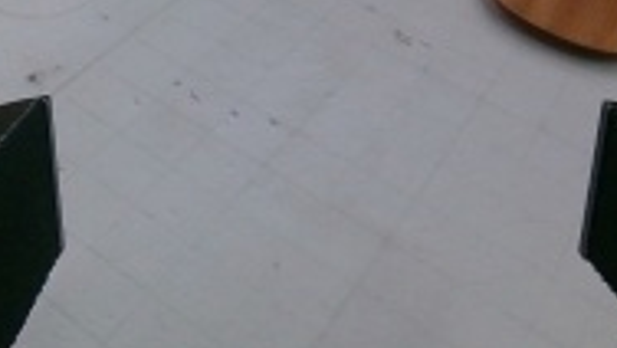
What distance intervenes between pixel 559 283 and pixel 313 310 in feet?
0.259

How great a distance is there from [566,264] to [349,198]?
0.071 m

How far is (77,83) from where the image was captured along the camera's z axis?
252 mm

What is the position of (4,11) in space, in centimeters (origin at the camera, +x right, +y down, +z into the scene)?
(-12.1, -6.4, 27.0)

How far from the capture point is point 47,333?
19.6 centimetres

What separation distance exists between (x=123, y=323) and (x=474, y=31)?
0.618ft

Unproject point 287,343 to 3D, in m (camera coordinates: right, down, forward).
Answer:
(-0.007, 0.047, 0.205)

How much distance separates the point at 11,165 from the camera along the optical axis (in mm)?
84

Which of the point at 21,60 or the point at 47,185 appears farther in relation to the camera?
the point at 21,60

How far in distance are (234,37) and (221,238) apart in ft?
0.305

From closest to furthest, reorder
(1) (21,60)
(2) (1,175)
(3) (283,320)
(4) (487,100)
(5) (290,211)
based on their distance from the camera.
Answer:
(2) (1,175), (3) (283,320), (5) (290,211), (1) (21,60), (4) (487,100)

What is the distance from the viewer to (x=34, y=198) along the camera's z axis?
9.0 centimetres

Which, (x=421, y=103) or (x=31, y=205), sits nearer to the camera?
(x=31, y=205)

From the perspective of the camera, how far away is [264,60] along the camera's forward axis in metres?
0.273

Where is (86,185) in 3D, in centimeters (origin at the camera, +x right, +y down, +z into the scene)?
(-7.2, 0.4, 22.7)

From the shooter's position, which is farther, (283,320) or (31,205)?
(283,320)

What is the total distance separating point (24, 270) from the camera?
88 millimetres

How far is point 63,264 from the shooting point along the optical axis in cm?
20.9

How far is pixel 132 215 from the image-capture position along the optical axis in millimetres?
223

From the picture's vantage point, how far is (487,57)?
0.963ft

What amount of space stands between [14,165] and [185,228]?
5.48 inches

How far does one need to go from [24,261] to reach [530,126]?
0.221m

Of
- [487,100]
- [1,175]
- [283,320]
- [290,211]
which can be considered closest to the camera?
[1,175]
